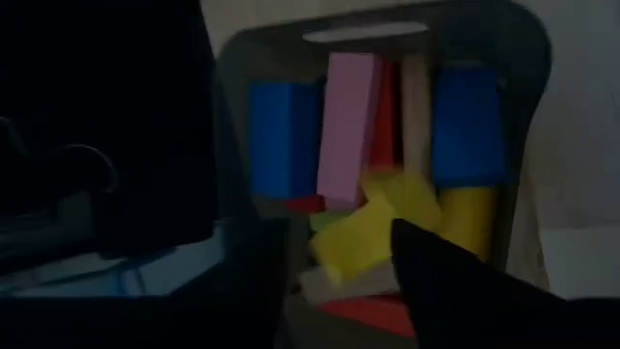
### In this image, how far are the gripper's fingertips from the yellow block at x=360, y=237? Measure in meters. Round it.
0.05 meters

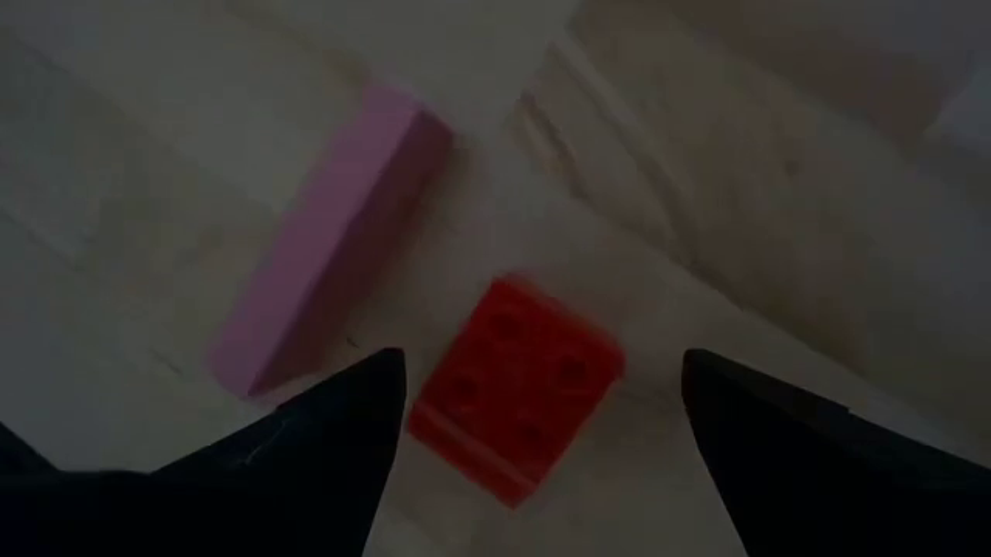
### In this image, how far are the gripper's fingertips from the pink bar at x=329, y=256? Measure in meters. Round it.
0.05 meters

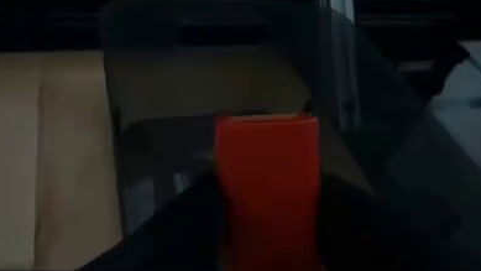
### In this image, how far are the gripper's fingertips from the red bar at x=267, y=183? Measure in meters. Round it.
0.02 meters

